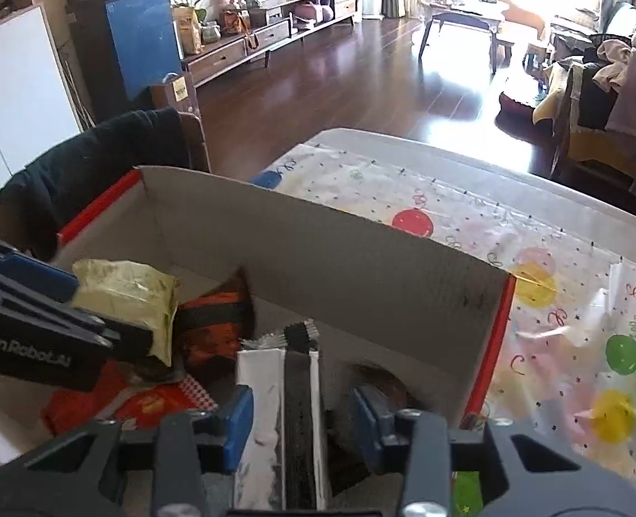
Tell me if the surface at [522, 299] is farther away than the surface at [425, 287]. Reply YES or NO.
YES
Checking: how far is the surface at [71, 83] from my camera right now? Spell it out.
One hundred seventy-one centimetres
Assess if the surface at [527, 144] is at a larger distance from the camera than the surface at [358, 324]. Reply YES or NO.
YES
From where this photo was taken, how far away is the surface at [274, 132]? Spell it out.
Two hundred twelve centimetres
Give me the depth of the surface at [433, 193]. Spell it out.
Forty-three centimetres
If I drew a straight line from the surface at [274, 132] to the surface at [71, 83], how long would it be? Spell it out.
One hundred eleven centimetres
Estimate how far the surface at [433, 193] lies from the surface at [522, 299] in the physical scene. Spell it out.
Sixteen centimetres
